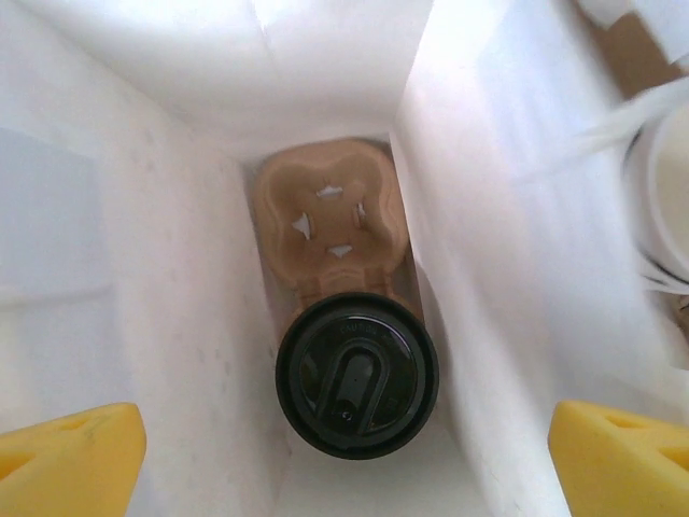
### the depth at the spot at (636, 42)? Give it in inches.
11.5

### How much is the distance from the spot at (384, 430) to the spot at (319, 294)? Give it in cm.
11.4

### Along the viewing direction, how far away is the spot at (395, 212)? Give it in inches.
11.7

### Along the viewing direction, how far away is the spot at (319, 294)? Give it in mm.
303

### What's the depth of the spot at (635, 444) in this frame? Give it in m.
0.070

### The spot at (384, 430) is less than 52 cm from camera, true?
yes

